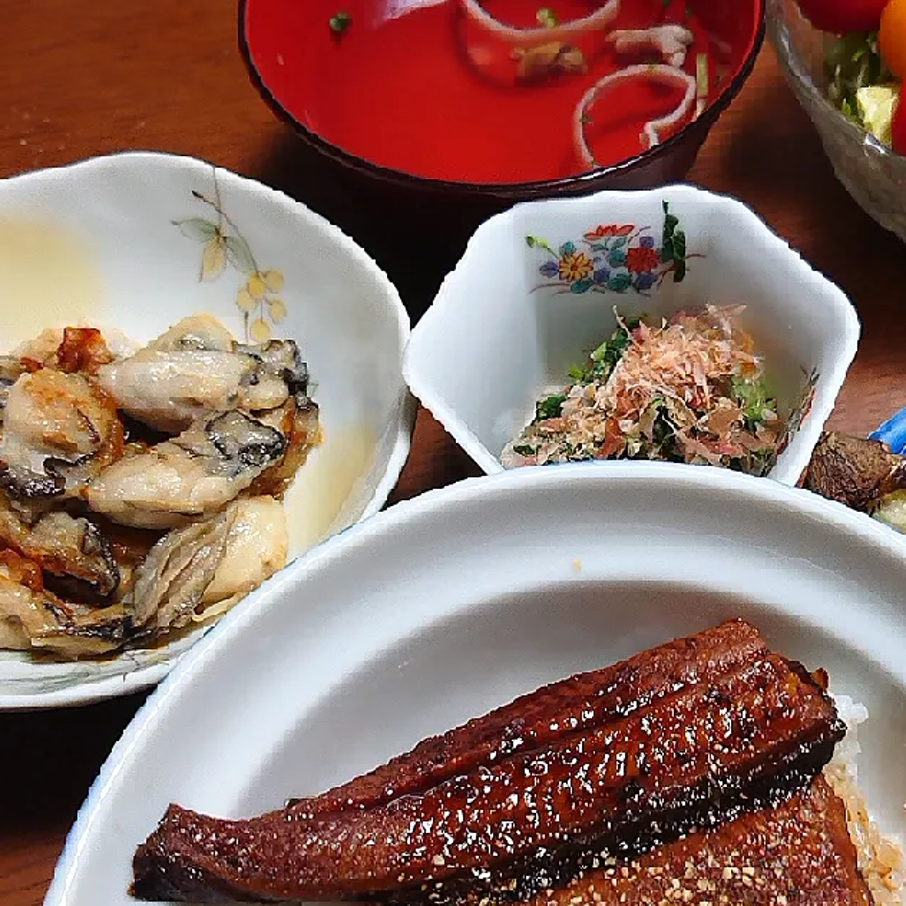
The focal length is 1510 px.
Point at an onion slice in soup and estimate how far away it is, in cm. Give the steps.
Location: (532, 39)
Edge pixels: (462, 25), (617, 13)
Apparent size = √((617 − 462)² + (25 − 13)²) = 155 px
Actual size ≈ 3.7 cm
Depth = focal length × actual size / apparent size = 1510 × 3.7 / 155 = 36.0 cm
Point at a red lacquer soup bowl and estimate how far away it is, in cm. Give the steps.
Location: (505, 22)
Edge pixels: (241, 22), (761, 22)
Apparent size = 761 − 241 = 520 px
Actual size ≈ 12.3 cm
Depth = focal length × actual size / apparent size = 1510 × 12.3 / 520 = 35.7 cm
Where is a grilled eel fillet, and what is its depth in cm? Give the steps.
Location: (529, 786)
Edge pixels: (132, 890), (826, 697)
Apparent size = √((826 − 132)² + (890 − 697)²) = 720 px
Actual size ≈ 11.7 cm
Depth = focal length × actual size / apparent size = 1510 × 11.7 / 720 = 24.5 cm
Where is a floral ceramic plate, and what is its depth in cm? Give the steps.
Location: (627, 275)
Edge pixels: (417, 323), (843, 297)
Apparent size = √((843 − 417)² + (323 − 297)²) = 427 px
Actual size ≈ 8.4 cm
Depth = focal length × actual size / apparent size = 1510 × 8.4 / 427 = 29.7 cm
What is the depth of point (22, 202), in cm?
32.4
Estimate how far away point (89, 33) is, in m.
0.390
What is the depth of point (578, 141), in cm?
34.2
